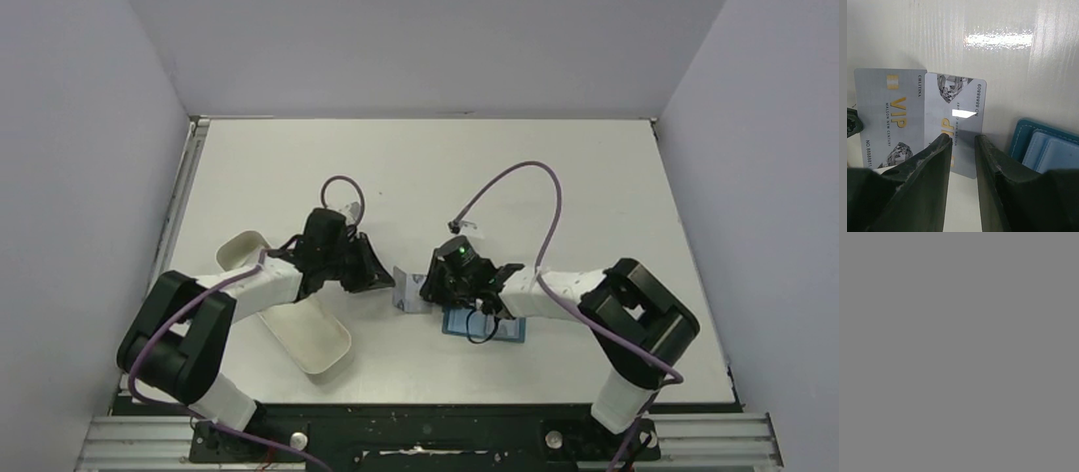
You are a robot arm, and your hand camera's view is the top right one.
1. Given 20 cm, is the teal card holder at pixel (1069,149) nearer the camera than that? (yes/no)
yes
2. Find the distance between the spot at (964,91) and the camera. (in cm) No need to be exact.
15
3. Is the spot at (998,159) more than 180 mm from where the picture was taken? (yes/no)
no
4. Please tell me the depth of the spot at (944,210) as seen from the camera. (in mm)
113
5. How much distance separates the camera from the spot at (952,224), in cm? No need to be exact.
19
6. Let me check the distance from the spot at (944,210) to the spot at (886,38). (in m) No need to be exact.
0.15
